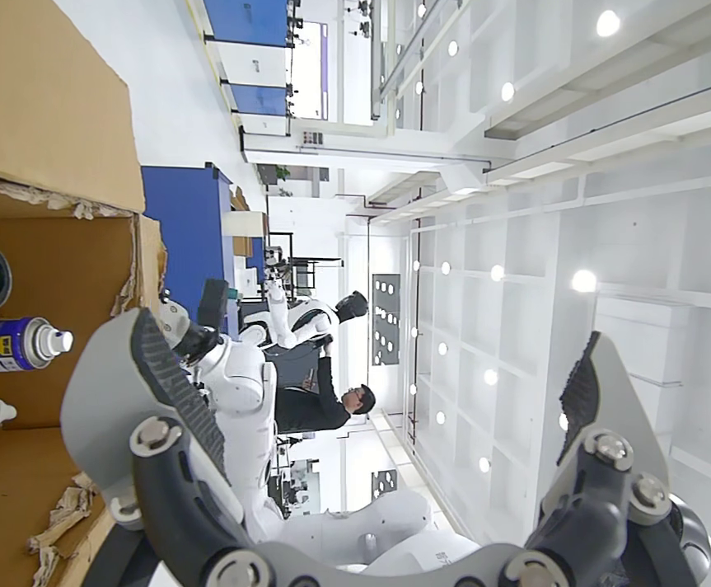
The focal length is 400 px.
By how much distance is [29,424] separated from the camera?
0.41 metres

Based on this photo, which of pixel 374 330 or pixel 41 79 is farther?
pixel 374 330

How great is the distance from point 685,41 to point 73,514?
708.5 cm

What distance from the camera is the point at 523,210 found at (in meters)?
7.90

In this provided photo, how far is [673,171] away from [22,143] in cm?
730.8

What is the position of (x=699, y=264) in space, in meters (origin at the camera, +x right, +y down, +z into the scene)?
(4.837, -0.439, 5.080)

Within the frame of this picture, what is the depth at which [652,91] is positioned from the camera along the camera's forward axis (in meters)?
5.27

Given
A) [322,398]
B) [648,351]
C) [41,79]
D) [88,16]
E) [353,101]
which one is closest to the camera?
[41,79]

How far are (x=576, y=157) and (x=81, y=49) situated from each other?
7.11 m

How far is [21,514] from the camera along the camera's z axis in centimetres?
29.2

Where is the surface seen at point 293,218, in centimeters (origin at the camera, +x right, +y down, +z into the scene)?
(-138.0, -166.9, 917.1)

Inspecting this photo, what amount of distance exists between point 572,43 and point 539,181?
2427 mm

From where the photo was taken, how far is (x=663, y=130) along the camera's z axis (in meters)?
4.78

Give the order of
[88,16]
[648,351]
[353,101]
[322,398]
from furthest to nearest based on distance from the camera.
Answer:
[353,101]
[648,351]
[322,398]
[88,16]

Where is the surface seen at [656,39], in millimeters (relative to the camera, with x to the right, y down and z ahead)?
(3802, -3259, 4709)

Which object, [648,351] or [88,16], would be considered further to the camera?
[648,351]

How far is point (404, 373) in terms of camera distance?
1023.4cm

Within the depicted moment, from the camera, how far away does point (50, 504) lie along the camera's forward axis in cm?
30.5

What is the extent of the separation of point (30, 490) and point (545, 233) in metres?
8.29

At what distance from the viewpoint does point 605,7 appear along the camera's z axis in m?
5.25

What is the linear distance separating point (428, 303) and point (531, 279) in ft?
10.37

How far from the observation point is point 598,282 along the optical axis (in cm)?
663.9

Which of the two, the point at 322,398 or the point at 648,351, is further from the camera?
the point at 648,351
